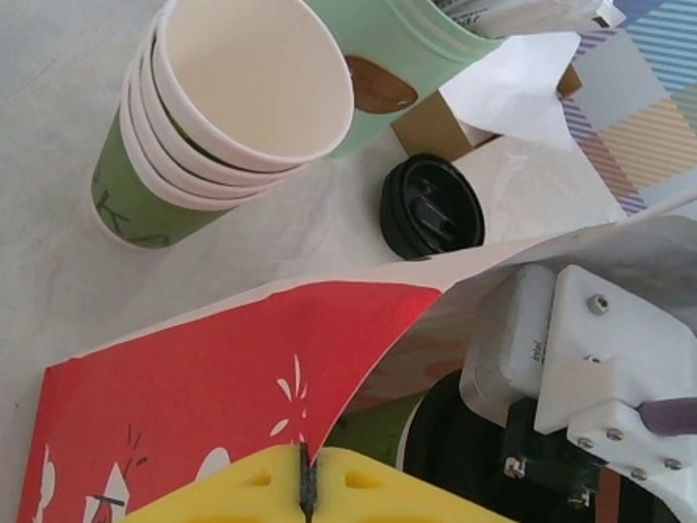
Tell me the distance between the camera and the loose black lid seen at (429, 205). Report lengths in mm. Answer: 483 mm.
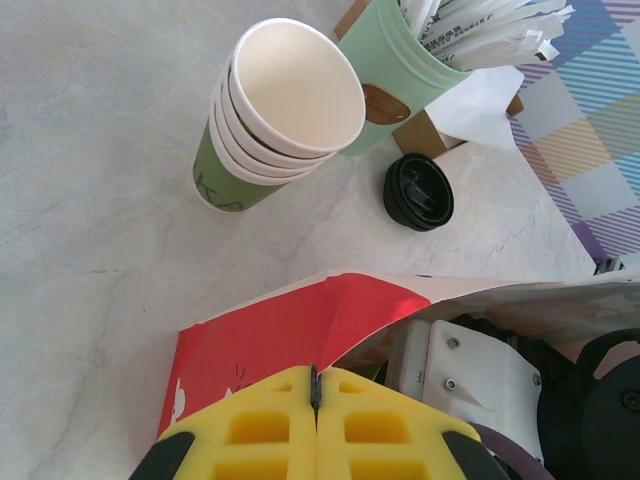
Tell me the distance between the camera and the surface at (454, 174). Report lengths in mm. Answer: 532 mm.
